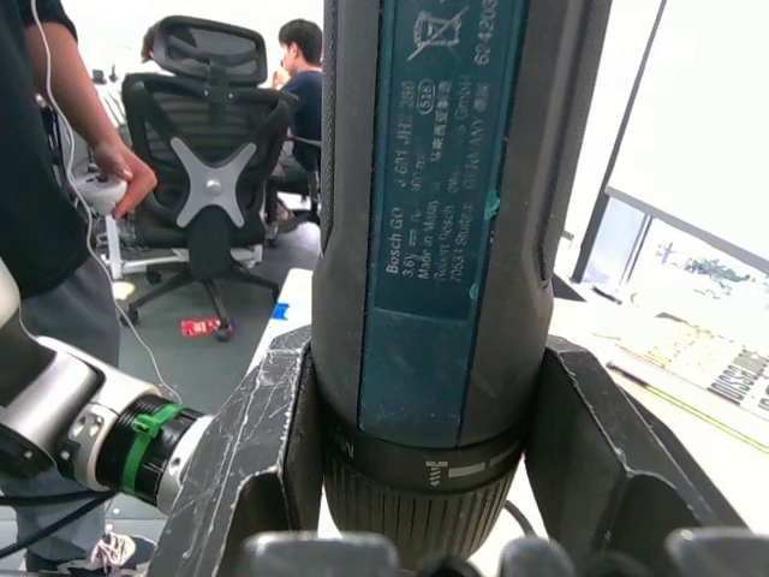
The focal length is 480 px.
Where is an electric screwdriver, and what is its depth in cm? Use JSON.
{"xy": [458, 99], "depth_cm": 5.6}
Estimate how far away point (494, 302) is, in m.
0.062
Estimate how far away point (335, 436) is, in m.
0.075
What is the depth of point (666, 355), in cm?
53.2
